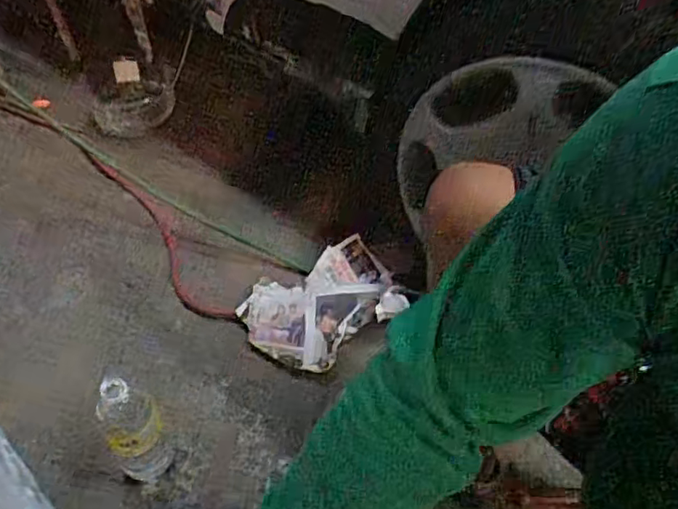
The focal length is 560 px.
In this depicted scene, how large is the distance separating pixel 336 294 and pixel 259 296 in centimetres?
15.5

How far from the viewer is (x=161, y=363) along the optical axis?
1041 mm

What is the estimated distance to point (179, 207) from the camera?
1.16m

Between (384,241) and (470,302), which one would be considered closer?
(470,302)

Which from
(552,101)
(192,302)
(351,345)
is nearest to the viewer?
(552,101)

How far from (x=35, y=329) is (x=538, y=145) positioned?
3.030ft

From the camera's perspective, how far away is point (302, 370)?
1.01m

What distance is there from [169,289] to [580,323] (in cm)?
92.4

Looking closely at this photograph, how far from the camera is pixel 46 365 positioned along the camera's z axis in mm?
1015

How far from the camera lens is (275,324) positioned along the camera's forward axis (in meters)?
1.07

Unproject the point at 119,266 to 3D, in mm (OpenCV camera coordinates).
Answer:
(-448, 25, 1136)

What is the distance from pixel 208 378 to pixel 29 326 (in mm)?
357

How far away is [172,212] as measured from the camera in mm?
1164

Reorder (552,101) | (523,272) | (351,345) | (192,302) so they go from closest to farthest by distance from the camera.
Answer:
(523,272)
(552,101)
(351,345)
(192,302)

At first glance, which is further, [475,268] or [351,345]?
[351,345]

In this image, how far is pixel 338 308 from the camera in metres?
1.11

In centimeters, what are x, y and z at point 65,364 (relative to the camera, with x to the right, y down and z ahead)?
(-50.4, 20.3, 102.5)

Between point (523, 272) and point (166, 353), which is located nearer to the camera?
point (523, 272)

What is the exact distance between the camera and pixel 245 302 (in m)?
1.09

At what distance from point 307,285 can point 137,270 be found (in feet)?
1.15

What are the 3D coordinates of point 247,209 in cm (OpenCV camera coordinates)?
(-19.0, -9.4, 115.5)

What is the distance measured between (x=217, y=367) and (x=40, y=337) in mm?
328

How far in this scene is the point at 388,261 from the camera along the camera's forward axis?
1158 mm
